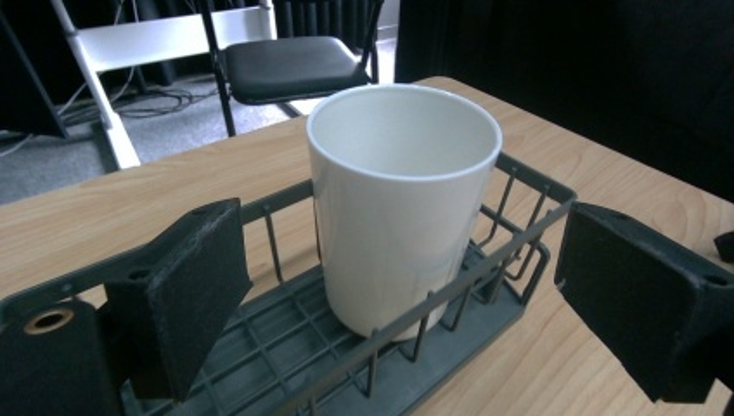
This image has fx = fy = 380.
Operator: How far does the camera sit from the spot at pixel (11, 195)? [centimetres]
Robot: Approx. 126.8 cm
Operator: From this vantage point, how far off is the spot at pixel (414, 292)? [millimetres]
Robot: Approx. 154 mm
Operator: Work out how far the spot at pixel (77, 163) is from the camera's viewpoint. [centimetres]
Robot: Approx. 141.0 cm
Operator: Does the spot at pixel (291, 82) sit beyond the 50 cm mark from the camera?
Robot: Yep
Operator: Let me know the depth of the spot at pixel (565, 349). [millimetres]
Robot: Approx. 237 mm
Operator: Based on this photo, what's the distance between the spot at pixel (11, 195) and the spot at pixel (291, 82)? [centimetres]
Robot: Approx. 110.7 cm
